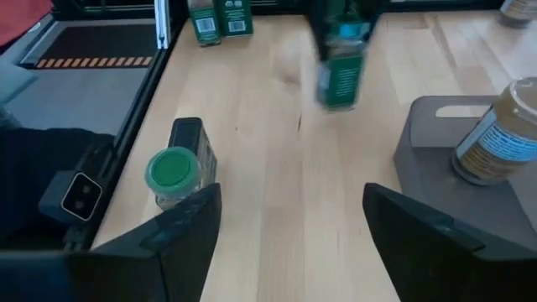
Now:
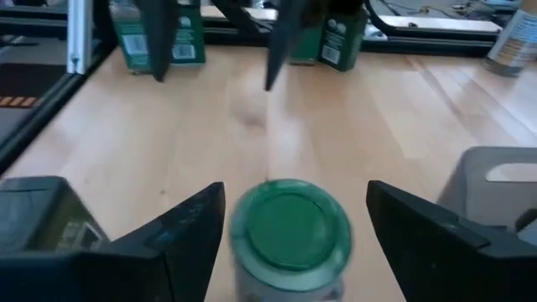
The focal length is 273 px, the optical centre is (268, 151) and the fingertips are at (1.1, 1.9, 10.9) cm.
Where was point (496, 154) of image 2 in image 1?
[441, 100]
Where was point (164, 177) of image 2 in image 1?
[235, 119]
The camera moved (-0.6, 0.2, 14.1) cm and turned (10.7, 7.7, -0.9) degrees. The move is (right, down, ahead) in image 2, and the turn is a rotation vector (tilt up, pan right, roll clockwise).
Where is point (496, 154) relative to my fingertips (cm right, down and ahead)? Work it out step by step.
Match in image 1: (441, 100)
Lens distortion: small
With the camera's turn undone = (441, 100) rotated by (-10.7, -7.7, 0.9) degrees = (391, 156)
Shift in x = 391 − 496 = -105 px
Pixels from centre = 391 − 268 = 123 px
Depth = (focal length × move right − pixels from centre × move ahead) ÷ shift = (273 × (-0.6) − 123 × 14.1) ÷ (-105) = (-163.8 − 1734.3) ÷ (-105) = -1898.1 ÷ (-105) = 18.1 cm
Right of the camera ≈ 15.3 cm
Down from the camera ≈ 0.3 cm
Offset = (right, down, depth) − fingertips = (15.3, 0.3, 18.1) − (1.1, 1.9, 10.9) = (14.2, -1.6, 7.2) cm
If I closed now, would that point be between the fingertips? no
